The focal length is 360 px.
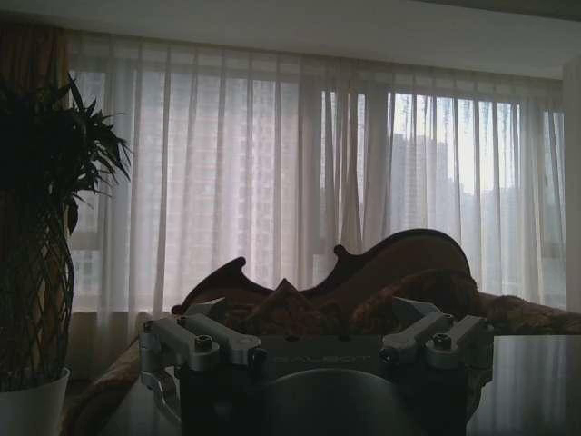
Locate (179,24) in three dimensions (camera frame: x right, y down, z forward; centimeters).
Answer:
(-66.9, -118.3, 213.2)

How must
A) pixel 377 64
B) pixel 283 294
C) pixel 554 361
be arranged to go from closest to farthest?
pixel 554 361 < pixel 283 294 < pixel 377 64

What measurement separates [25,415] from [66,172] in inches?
41.96

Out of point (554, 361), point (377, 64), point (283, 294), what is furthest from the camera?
point (377, 64)

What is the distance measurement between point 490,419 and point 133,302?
236.4cm

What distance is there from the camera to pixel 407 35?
2.145 m

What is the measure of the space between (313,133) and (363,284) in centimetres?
121.0

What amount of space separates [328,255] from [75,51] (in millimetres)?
2215

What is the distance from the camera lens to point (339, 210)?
8.624ft

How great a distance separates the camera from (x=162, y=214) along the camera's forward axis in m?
2.420

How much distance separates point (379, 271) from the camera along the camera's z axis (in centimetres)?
196.8

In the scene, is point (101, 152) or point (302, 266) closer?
point (101, 152)

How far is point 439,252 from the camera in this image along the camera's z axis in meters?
2.012

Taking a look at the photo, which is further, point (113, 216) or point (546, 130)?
point (546, 130)

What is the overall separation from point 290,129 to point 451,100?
1328 mm

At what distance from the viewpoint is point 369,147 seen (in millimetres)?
2688

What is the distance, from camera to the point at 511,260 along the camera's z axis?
2811 millimetres

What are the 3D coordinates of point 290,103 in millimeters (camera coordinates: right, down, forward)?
(-5, -856, 2593)

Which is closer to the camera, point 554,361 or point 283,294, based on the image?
point 554,361

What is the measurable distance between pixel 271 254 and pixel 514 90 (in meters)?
2.377

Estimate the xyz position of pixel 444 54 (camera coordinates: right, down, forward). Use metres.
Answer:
(1.030, -1.117, 2.369)

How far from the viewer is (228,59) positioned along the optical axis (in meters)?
2.536

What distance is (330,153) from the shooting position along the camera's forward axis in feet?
8.605
